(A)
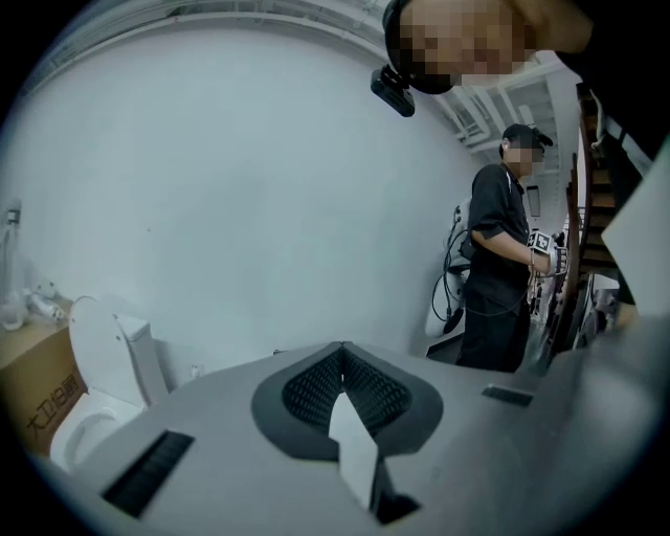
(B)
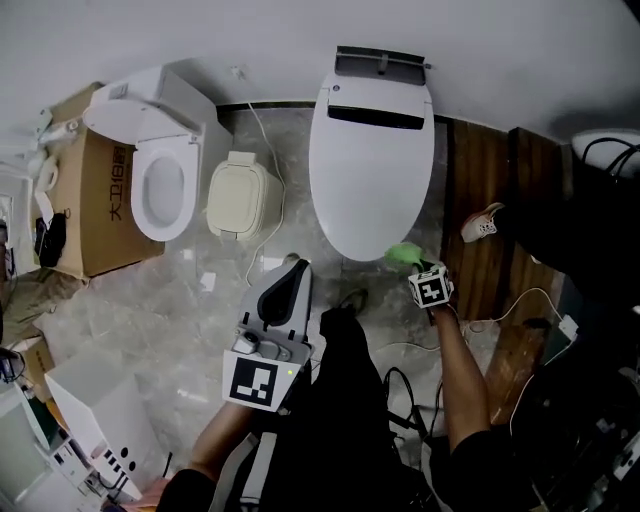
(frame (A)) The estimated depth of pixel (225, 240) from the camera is 54.6 centimeters.
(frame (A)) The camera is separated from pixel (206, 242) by 51.6 centimeters.
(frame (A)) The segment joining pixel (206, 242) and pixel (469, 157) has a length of 259.2 centimeters.
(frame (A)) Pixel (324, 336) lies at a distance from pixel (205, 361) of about 58.7 centimeters.
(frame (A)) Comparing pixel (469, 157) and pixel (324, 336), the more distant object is pixel (469, 157).
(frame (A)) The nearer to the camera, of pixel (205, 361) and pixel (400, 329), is pixel (205, 361).
